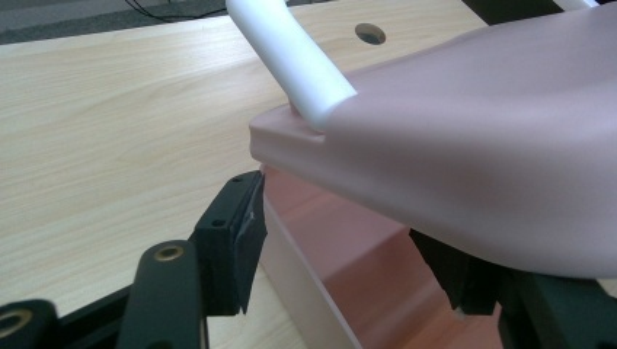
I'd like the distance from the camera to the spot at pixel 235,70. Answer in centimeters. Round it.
Its depth is about 38 cm.
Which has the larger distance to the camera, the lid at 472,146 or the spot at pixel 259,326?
The spot at pixel 259,326 is more distant.
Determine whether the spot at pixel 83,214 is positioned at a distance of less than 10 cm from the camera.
No.
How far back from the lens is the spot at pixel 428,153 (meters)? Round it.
0.07 m.
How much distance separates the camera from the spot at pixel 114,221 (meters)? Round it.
0.26 m, roughly.
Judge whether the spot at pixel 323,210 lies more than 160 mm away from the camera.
Yes.
